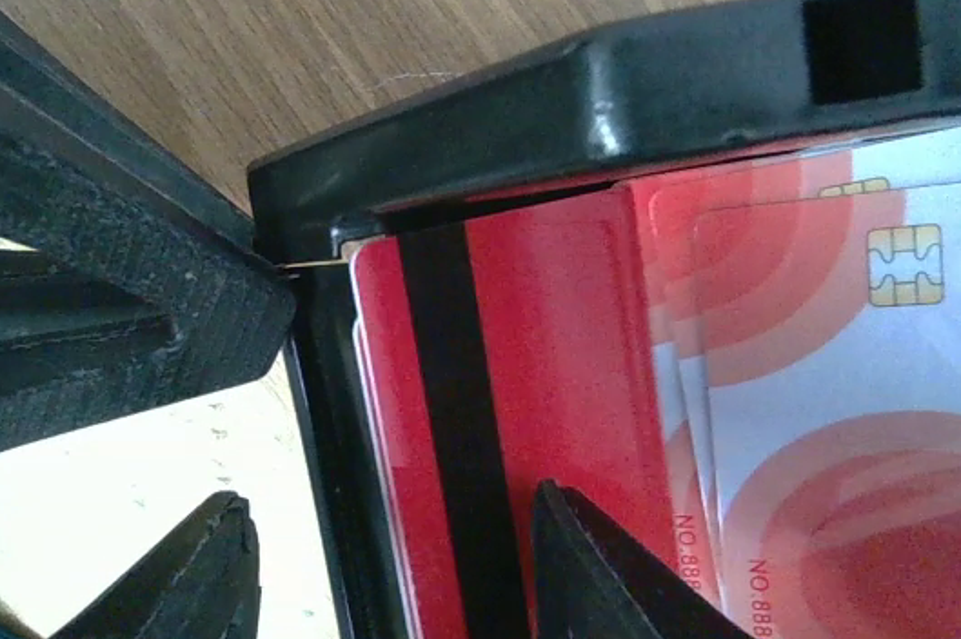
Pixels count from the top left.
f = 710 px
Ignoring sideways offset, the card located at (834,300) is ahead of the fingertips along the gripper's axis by 2.3 centimetres.
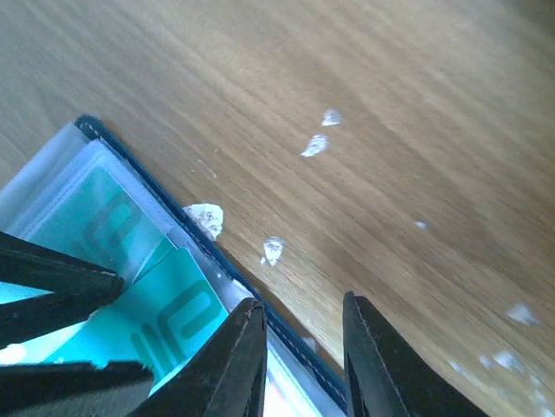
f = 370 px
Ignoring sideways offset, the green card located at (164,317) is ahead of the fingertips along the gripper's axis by 2.1 centimetres.
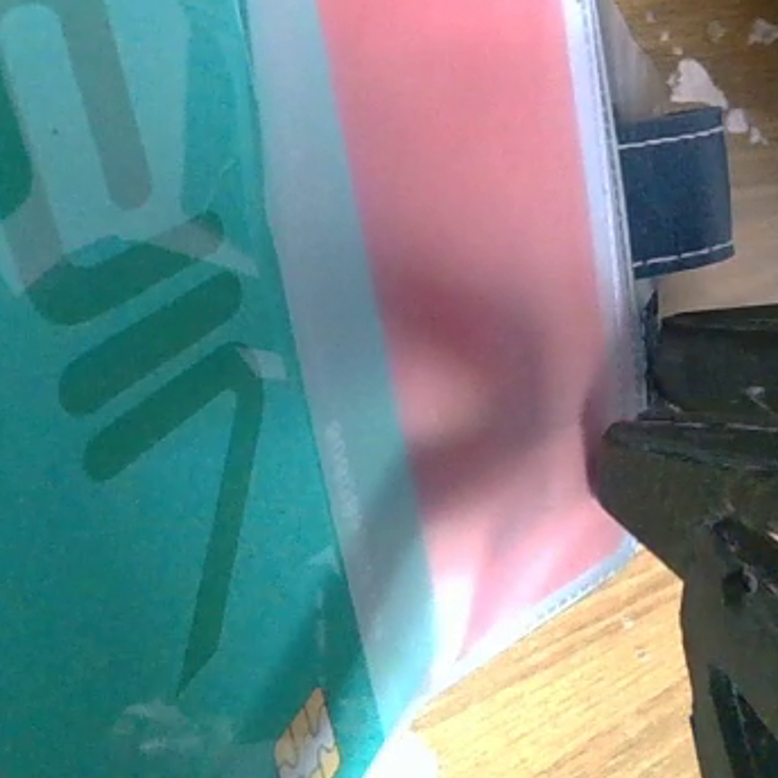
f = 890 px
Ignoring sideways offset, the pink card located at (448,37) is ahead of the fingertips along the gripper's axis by 2.4 centimetres.
